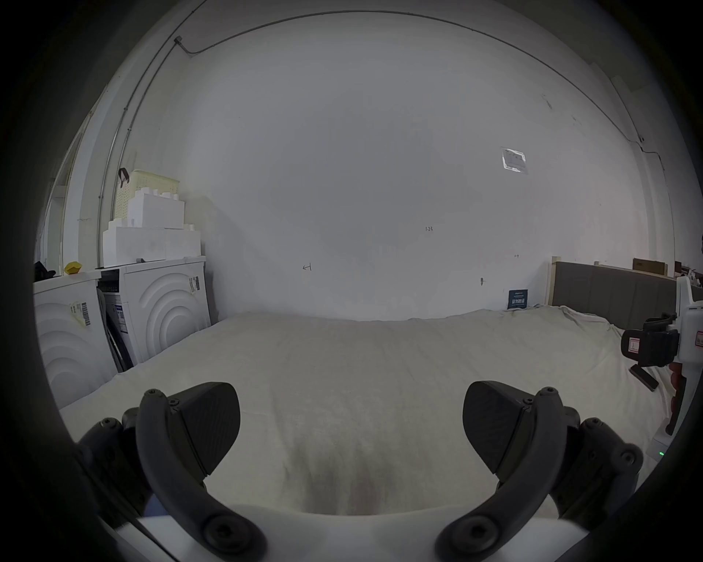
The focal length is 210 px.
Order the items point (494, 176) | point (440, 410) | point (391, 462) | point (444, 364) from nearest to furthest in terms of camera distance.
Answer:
1. point (391, 462)
2. point (440, 410)
3. point (444, 364)
4. point (494, 176)

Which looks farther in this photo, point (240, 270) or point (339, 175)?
point (240, 270)

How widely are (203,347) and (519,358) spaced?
3.576 ft

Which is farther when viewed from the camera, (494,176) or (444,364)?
(494,176)

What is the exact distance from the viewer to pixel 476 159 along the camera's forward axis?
3.090 ft

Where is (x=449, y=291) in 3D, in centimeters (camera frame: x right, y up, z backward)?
(53.1, -5.2, -105.3)

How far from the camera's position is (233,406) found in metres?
0.075

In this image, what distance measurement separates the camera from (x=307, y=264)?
1060mm

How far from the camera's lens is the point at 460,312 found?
3.498 feet

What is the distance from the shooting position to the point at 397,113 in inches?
36.18

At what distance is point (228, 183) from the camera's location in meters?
1.008

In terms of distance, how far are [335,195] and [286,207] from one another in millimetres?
267

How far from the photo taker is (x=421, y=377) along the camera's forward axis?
493 mm

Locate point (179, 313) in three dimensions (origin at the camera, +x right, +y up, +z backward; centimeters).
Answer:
(-81.9, -14.7, -75.5)

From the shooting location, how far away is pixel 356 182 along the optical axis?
99.1 cm

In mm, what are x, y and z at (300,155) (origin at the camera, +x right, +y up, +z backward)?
(-284, 690, -974)

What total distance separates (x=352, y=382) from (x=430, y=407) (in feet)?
0.654

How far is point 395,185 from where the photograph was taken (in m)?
0.987

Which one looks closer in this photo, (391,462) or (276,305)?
(391,462)

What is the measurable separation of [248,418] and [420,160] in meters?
1.266

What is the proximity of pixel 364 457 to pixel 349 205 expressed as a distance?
1011 mm

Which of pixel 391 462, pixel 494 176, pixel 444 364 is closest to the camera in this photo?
pixel 391 462

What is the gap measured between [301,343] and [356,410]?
39.4 centimetres
